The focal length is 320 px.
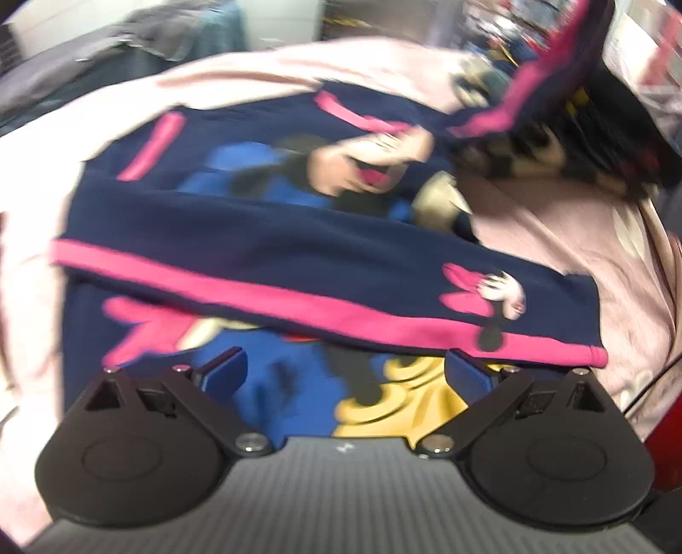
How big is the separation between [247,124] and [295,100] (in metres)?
0.072

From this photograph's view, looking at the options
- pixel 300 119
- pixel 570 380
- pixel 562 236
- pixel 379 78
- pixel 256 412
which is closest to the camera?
pixel 570 380

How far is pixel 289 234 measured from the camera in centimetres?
21.8

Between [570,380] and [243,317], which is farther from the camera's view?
[243,317]

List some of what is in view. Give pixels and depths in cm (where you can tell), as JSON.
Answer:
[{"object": "dark patterned cloth", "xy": [575, 157]}, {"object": "small navy garment", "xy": [264, 238], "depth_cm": 21.9}, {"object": "pale pink sheet", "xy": [567, 238], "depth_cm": 25.1}]

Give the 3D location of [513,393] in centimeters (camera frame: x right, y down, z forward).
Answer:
(4.7, 3.3, 7.3)

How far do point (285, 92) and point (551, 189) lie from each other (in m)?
0.353

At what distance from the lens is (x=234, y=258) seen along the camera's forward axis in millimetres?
212

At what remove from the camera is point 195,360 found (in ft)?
0.576

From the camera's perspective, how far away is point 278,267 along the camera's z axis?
20.9 cm

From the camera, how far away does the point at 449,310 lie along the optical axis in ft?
0.639

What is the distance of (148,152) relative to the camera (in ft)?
0.954

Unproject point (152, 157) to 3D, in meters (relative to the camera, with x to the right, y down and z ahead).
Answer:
(-0.210, -0.128, 0.286)

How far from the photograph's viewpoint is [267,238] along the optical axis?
0.717 feet

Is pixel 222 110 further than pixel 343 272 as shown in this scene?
Yes

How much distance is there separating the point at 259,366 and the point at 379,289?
0.090 m

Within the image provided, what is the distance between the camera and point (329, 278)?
0.205 meters

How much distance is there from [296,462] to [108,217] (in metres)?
0.274
